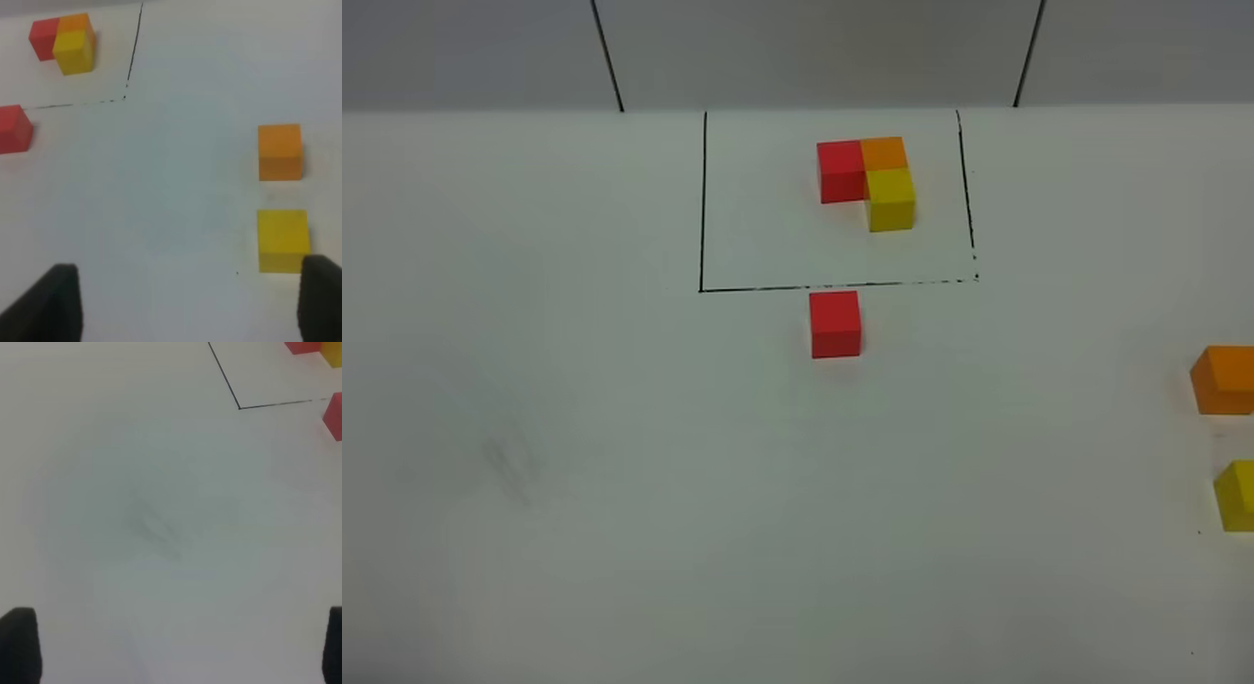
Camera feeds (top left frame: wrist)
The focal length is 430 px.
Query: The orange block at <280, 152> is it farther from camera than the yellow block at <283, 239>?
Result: Yes.
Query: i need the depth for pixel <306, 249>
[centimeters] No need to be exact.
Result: That's 34 centimeters.
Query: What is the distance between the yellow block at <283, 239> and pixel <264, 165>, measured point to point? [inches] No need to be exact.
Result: That's roughly 4 inches.
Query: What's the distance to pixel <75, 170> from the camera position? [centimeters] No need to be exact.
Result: It's 49 centimeters away.
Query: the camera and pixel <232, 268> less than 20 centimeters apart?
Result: No.
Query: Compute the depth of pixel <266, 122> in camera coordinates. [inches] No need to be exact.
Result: It's 19 inches away.
